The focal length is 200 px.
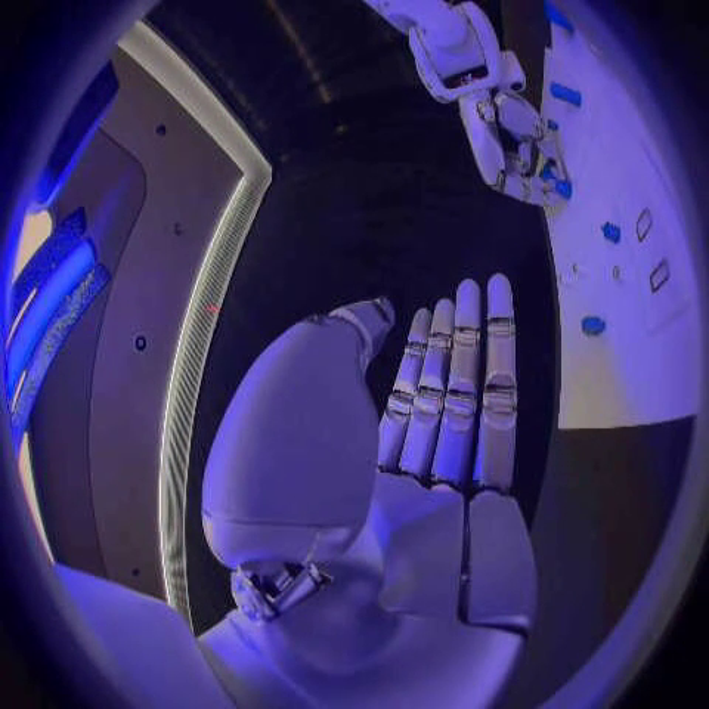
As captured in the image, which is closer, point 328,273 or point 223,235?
point 328,273

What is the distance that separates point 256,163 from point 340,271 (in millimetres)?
1291

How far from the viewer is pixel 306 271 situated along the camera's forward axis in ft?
2.809

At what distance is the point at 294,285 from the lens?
0.870 meters

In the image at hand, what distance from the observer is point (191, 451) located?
1.034m

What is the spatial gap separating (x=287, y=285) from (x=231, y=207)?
91.3cm

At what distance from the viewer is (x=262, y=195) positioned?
133.3cm

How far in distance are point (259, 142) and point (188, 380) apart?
151.2 cm

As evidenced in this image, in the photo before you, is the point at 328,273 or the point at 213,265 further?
the point at 213,265

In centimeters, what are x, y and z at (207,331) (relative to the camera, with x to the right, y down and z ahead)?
(-99.8, -13.1, 112.4)

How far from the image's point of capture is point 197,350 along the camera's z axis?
1078mm

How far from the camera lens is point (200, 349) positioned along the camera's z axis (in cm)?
109.1

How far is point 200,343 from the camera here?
1091mm

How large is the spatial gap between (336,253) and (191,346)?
1059 millimetres

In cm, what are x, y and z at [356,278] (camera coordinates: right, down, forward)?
(-0.5, -22.9, 72.7)

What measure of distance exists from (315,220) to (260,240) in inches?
18.45

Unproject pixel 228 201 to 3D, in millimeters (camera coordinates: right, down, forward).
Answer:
(-960, -915, 1150)

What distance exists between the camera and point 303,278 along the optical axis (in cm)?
85.4

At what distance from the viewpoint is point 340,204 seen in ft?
2.842

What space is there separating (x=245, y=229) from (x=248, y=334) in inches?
31.14
